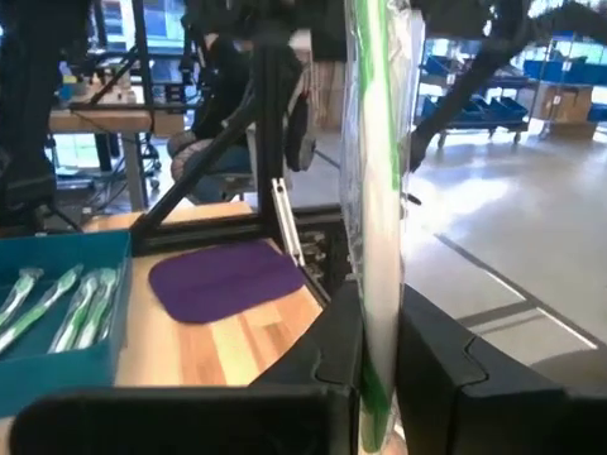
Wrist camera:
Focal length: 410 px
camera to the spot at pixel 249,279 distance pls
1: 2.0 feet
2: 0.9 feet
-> 1
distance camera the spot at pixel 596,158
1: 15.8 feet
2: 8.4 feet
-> 1
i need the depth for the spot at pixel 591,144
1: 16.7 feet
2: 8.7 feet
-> 1
